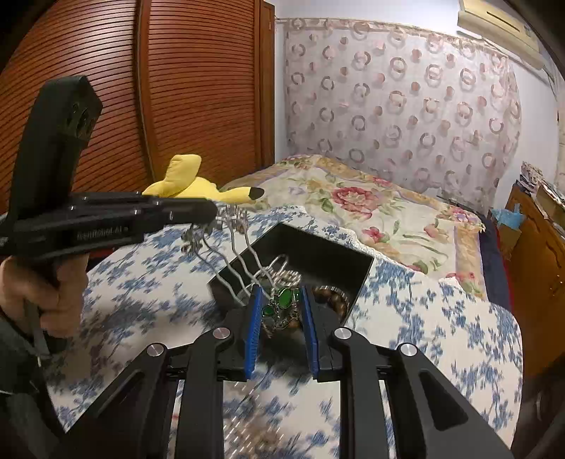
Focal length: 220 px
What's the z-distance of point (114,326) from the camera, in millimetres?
205mm

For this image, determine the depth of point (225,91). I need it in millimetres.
904mm

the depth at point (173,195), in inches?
24.9in

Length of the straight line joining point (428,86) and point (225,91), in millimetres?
1600mm

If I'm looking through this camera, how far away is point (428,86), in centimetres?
115.0cm

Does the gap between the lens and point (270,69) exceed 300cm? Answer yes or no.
no

